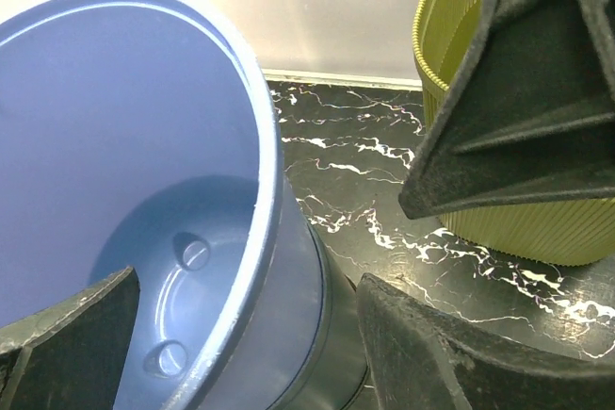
Prompt: From the tips of the fingers, how far forward along the approach axis is the bucket seen at column 76, row 159?
Response: approx. 152 mm

Prompt: Compute the distance along the gripper's forward axis from the finger tips to the yellow ribbed basket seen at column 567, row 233.
Response: approx. 156 mm

Prompt: how far is the yellow ribbed basket off the gripper centerline, left or right?
Response: 292 mm right

Prompt: Sideways move to line up with the bucket seen at column 76, row 159, please.
Response: 129 mm left

